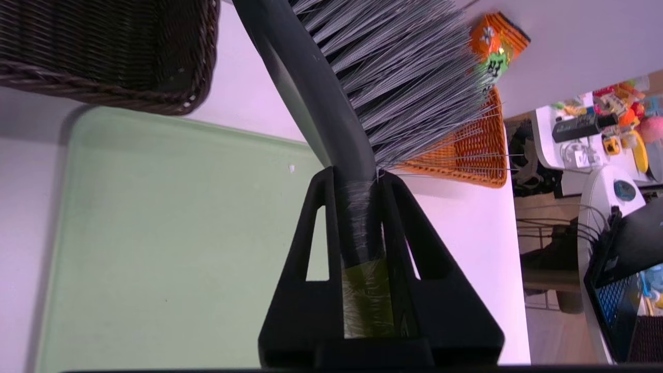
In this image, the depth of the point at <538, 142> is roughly 88.0 cm.
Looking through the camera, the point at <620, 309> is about 90.0 cm away.
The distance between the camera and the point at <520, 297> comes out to 67.7 cm.
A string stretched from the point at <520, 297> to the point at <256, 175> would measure 60.2 cm.
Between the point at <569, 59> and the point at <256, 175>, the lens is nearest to the point at <256, 175>.
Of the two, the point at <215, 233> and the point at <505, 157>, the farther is the point at <505, 157>.
